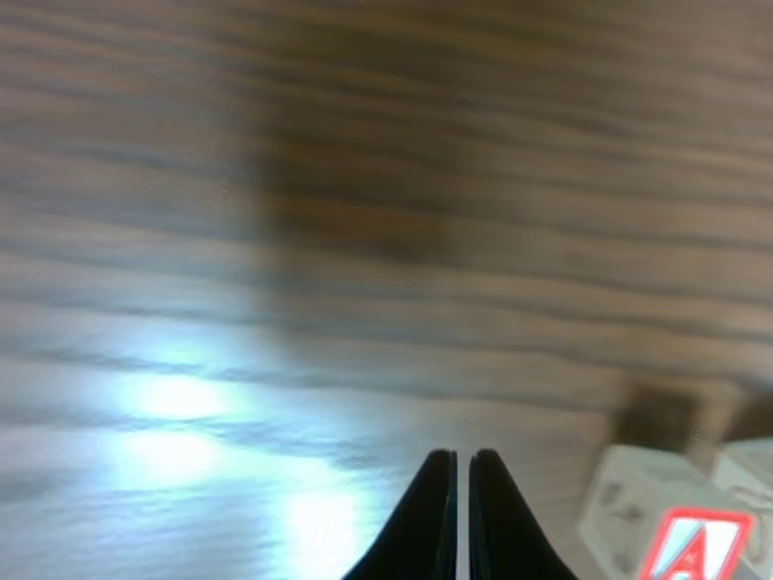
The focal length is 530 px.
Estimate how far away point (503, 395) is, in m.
0.14
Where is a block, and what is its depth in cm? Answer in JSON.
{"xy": [661, 526], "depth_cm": 13.0}
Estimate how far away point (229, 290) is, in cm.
11.9
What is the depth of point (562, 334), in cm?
14.4
